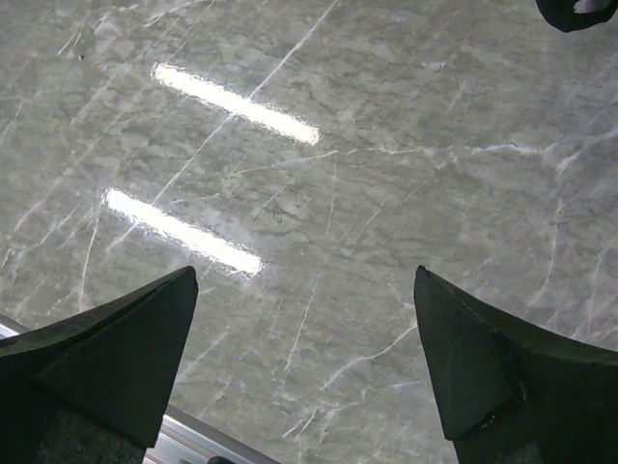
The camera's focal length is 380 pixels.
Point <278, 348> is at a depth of 32.3 centimetres.
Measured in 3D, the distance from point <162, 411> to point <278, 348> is 20.9 centimetres.
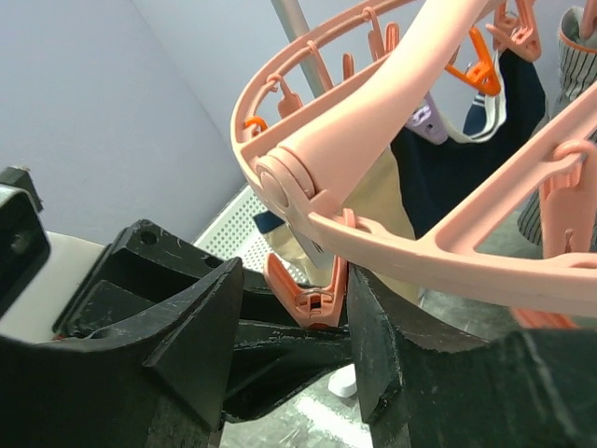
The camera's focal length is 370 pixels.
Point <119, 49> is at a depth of 74.1 centimetres.
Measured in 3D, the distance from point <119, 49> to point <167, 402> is 85.1 centimetres.
